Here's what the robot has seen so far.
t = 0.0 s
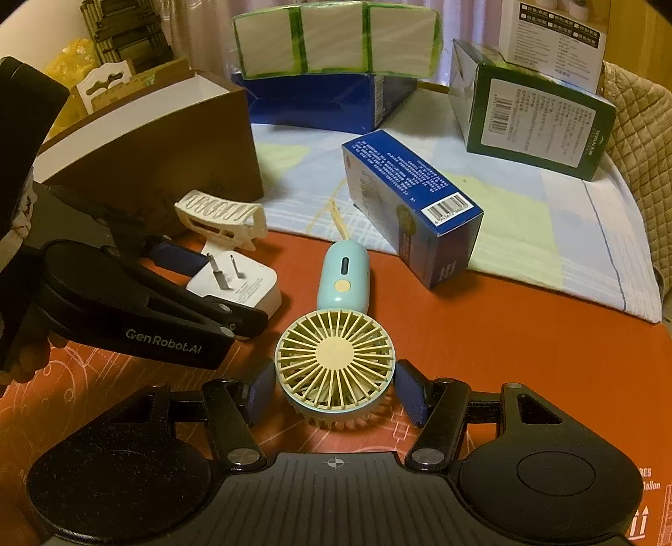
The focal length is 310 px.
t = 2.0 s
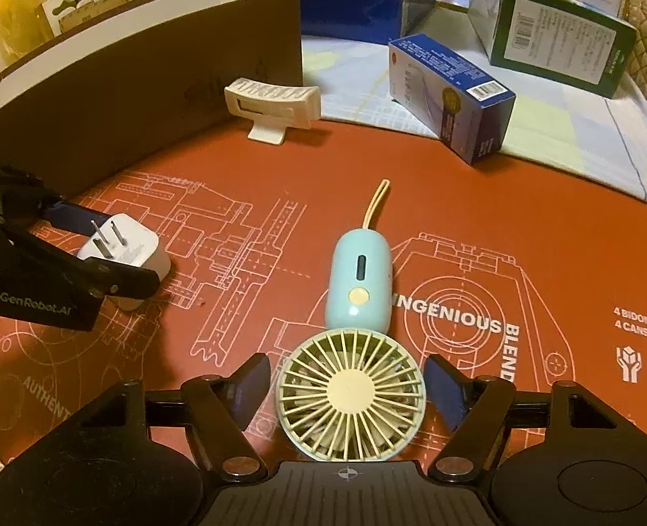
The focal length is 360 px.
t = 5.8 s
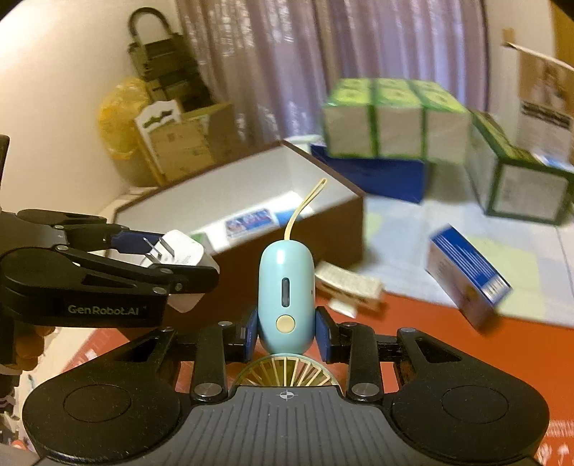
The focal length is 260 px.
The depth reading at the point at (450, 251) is 27.1 cm.
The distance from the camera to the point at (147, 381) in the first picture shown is 18.3 cm.
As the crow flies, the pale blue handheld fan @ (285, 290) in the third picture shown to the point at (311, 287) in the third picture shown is 1.6 cm.
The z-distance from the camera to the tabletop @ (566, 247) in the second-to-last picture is 22.1 cm.
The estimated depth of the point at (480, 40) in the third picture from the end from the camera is 89.6 cm.
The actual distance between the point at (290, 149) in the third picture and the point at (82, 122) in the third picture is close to 143.6 cm.
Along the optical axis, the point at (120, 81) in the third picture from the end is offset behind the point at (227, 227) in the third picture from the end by 74.9 cm.
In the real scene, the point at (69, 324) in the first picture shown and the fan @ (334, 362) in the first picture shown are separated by 11.0 cm, point to point.
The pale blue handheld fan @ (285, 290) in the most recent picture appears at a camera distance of 13.1 cm.
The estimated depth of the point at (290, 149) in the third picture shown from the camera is 45.4 cm.
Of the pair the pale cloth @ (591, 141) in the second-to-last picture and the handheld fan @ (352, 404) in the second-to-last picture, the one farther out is the pale cloth.
